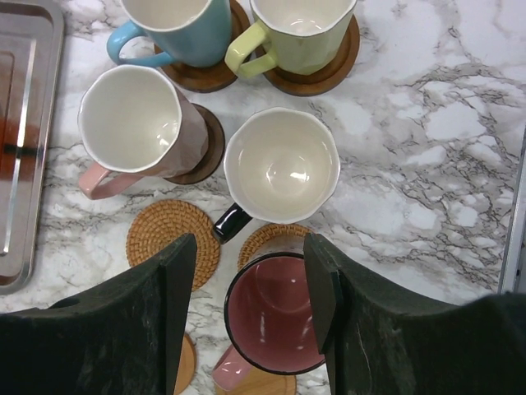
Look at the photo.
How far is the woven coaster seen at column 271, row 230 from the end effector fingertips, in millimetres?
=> Approximately 198 mm.
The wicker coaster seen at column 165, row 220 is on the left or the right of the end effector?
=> Left.
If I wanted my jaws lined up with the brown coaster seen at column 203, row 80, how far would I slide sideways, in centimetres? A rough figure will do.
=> Left by 6 cm.
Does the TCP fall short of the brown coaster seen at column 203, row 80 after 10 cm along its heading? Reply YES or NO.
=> YES.
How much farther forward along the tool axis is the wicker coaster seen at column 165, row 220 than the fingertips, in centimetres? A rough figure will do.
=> Approximately 13 cm.
